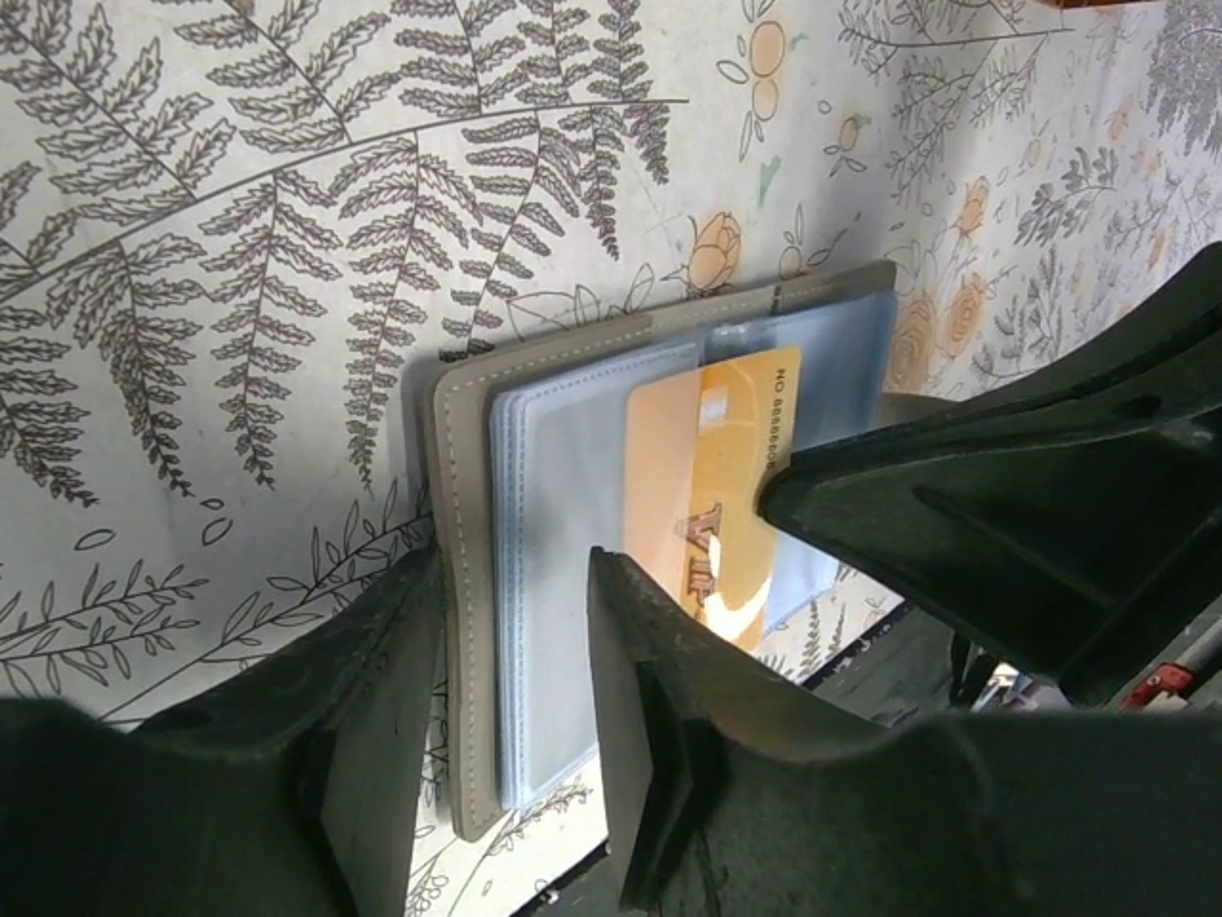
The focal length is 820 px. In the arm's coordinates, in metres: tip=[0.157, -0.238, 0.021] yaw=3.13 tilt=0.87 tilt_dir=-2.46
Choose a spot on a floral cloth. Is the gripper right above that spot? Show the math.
Floral cloth: pixel (123, 234)
Going straight down, the gripper lands at: (500, 561)
Offset right in the image ≈ -0.055 m
Offset up in the image ≈ 0.061 m
Image right, in the arm's axes = (cos(yaw), sin(yaw)) = (cos(3.13), sin(3.13)) = (-1.000, 0.012)
Image up, in the arm's axes = (-sin(yaw), cos(yaw)) = (-0.012, -1.000)
Move = offset right × image right + offset up × image up = -0.055 × (-1.000, 0.012) + 0.061 × (-0.012, -1.000) = (0.054, -0.062) m
New position = tip + move = (0.157, -0.238) + (0.054, -0.062) = (0.211, -0.300) m
Distance to move = √(0.054² + (-0.062)²) = 0.082 m
Lined up (within 0.02 m)? 0.082 ≥ 0.02, so no
